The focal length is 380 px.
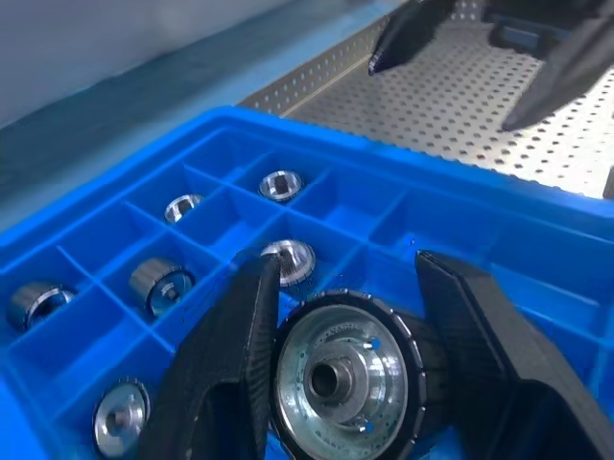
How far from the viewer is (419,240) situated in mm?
239

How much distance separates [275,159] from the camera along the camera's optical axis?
0.30 m

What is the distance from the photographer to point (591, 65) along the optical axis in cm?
15.0

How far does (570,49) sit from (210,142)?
0.802 ft

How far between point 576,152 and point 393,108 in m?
0.18

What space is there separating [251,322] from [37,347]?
0.20 metres

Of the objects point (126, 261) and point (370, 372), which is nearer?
point (370, 372)

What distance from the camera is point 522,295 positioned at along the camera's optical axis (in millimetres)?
199

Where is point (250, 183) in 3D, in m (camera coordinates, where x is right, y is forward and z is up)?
(-0.044, 0.287, 0.037)

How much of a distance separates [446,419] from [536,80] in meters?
0.15

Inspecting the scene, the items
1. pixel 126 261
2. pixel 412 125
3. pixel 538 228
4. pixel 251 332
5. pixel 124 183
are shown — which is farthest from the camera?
pixel 412 125

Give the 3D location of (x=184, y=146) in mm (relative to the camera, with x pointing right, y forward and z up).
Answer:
(-98, 297, 69)

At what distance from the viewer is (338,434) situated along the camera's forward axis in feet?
0.26

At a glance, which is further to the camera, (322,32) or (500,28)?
(322,32)

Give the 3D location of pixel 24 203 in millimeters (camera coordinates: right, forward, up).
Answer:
(-294, 384, 30)

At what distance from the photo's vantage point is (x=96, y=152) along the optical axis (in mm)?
436

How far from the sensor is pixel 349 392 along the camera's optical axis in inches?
3.05

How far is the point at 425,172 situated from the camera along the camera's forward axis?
0.22 meters

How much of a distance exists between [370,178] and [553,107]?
0.371 ft

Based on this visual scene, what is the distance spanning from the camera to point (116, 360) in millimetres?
186

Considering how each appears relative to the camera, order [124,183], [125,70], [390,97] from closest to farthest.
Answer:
[124,183]
[390,97]
[125,70]

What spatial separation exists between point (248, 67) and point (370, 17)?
0.23 m

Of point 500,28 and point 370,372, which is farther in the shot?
point 500,28
